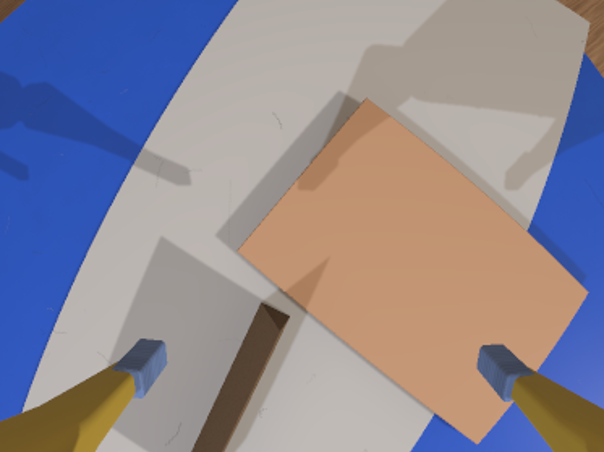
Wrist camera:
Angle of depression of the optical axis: 84°
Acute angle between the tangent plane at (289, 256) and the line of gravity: 90°
